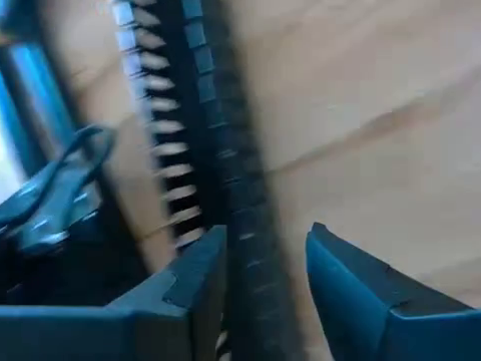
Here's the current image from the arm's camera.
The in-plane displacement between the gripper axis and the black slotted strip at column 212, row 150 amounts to 0.9 inches to the left and 0.2 inches up.
